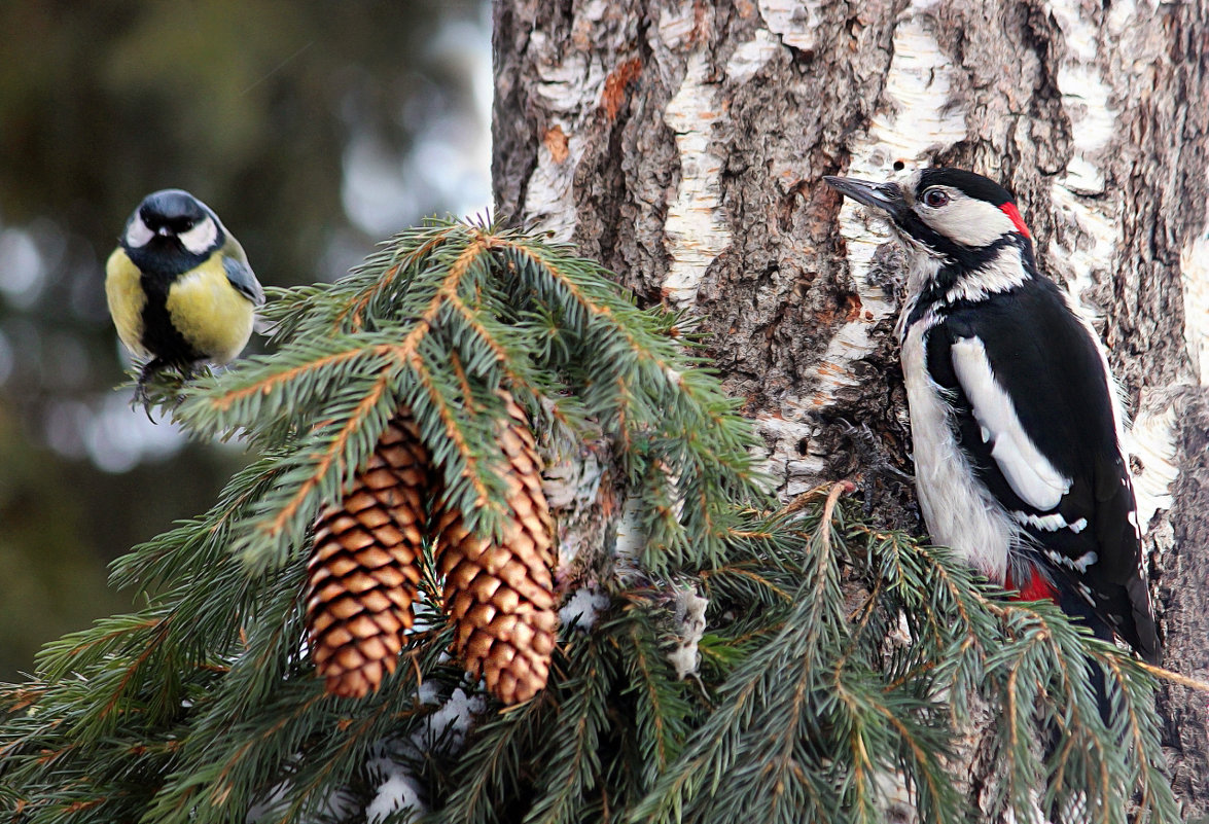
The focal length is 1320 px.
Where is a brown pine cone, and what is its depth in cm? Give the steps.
Pixel: (504, 579)
Edge pixels: (499, 697), (511, 397)
Size in pixels = √((511 − 499)² + (697 − 397)²) = 300 px
Actual size ≈ 10.5 cm
Depth = focal length × actual size ÷ size in pixels = 1320 × 10.5 ÷ 300 = 46.2 cm
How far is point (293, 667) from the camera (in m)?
0.50
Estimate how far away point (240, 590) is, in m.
0.52
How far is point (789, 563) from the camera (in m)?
0.54
